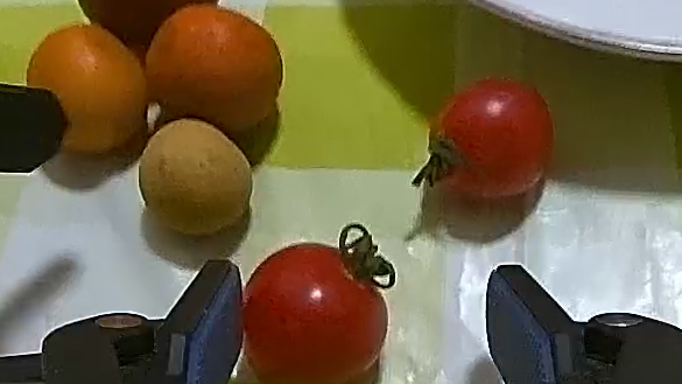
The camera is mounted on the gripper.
If the small tan round fruit near (197, 180) and the tomato near (314, 318) got mixed up and traded places, where would the small tan round fruit near (197, 180) sit relative to the tomato near (314, 318) afterward, left or right?
(A) right
(B) left
A
Starting at the small tan round fruit near (197, 180) in the picture, which direction, right or left, leads horizontally to the tomato near (314, 318)?
(A) left
(B) right
B
